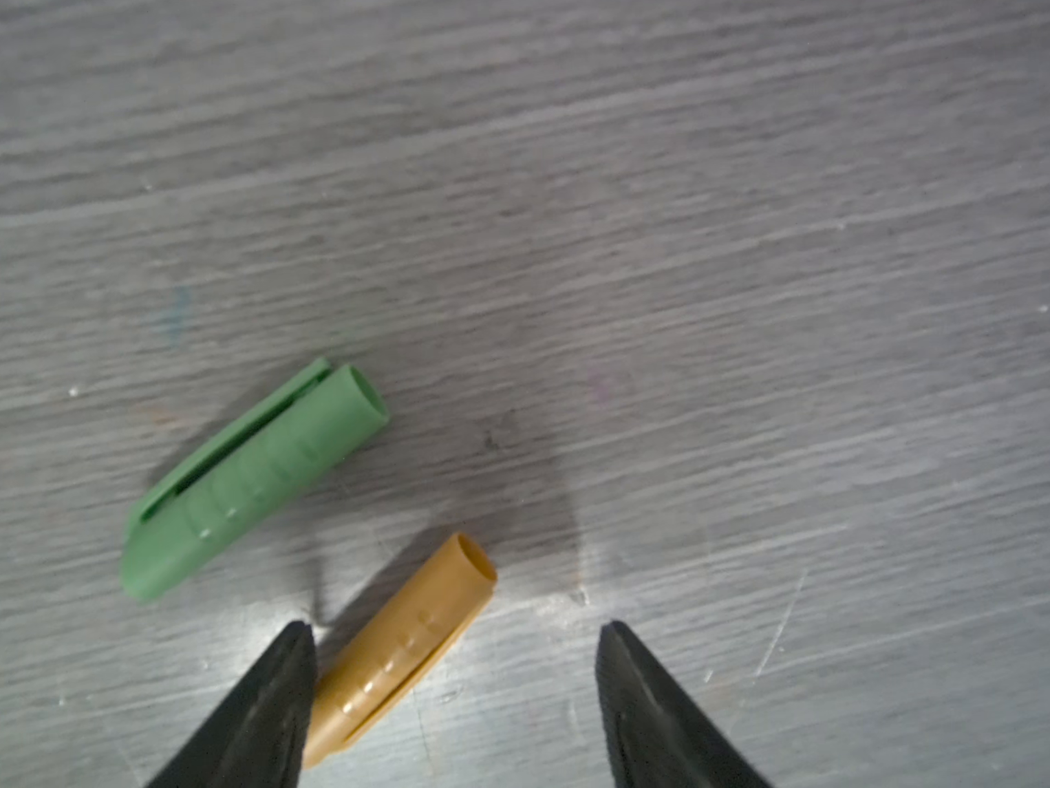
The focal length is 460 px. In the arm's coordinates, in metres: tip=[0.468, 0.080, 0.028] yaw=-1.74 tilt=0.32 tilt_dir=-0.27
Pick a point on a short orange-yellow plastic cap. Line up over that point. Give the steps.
Short orange-yellow plastic cap: pixel (406, 647)
Going straight down, the gripper lands at: (453, 643)
Gap right in the picture: about -0.009 m
Gap up in the picture: about 0.000 m
Picture right, in the arm's axes = (cos(yaw), sin(yaw)) = (cos(-1.74), sin(-1.74)) = (-0.168, -0.986)
Picture up, in the arm's axes = (-sin(yaw), cos(yaw)) = (0.986, -0.168)
Move = gap right * picture right + gap up * picture up = -0.009 * (-0.168, -0.986) + 0.000 * (0.986, -0.168) = (0.002, 0.009) m
New position = tip + move = (0.468, 0.080) + (0.002, 0.009) = (0.470, 0.089) m
Length of the move = sqrt(0.002^2 + 0.009^2) = 0.009 m
Lined up before moving (within 0.02 m)? 0.009 < 0.02, so yes
